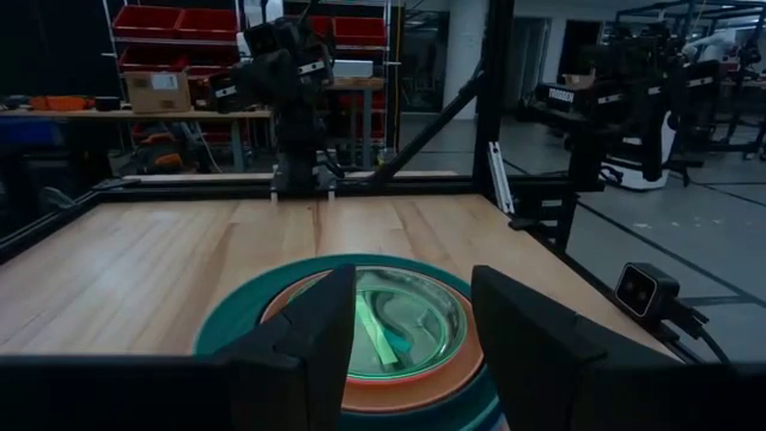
Query: How far is the tan plate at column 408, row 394 in front of your fingers, counting only the direction they point?
Result: The tan plate: 11.0 centimeters.
Query: What's the image-vertical offset of the tan plate from the gripper's line in the wrist camera?
Result: 14.6 centimeters down relative to the gripper axis.
